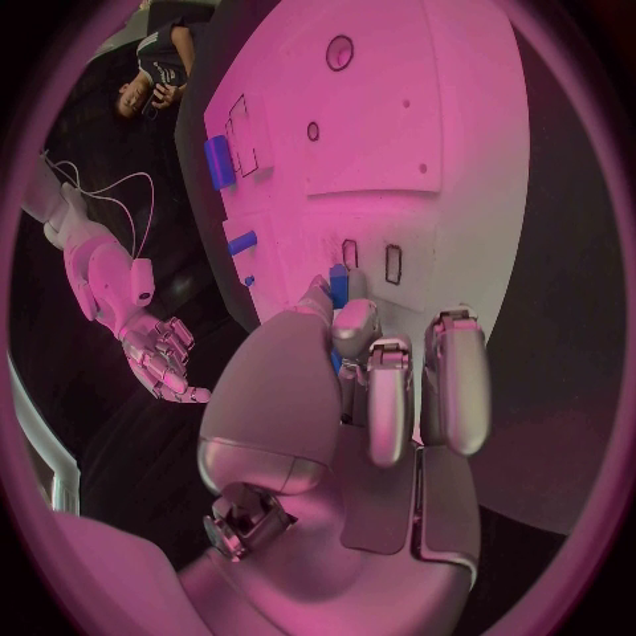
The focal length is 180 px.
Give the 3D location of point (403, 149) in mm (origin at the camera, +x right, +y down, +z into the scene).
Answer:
(46, -76, 78)

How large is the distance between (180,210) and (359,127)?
1118 mm

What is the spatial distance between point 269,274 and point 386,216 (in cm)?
17.7

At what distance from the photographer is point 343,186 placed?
11.5 centimetres

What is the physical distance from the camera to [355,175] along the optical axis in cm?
10.5

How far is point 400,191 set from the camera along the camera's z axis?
3.80 inches

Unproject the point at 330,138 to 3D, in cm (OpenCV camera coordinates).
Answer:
(0.7, -10.1, 10.2)

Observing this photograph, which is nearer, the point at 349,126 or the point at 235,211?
the point at 349,126

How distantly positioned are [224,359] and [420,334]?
0.796 m

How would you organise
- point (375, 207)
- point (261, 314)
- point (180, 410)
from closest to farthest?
point (375, 207), point (261, 314), point (180, 410)

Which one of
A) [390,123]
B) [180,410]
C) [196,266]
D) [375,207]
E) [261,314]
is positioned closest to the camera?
[390,123]

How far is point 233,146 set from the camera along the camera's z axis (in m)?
0.167

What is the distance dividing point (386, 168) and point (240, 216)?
227 mm

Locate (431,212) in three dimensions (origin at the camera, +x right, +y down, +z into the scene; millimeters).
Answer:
(67, -51, 90)

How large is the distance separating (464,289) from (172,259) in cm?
123.7

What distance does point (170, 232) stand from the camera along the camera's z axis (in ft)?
2.498

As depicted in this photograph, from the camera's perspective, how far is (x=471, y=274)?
0.288 ft

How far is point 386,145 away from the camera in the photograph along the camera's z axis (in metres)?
0.083

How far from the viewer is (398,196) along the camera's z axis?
0.326 feet

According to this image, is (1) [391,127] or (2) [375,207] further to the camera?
(2) [375,207]

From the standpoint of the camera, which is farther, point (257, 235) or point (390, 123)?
point (257, 235)

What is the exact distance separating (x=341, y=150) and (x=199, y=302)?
125.9 cm

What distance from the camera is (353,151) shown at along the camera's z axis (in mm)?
98
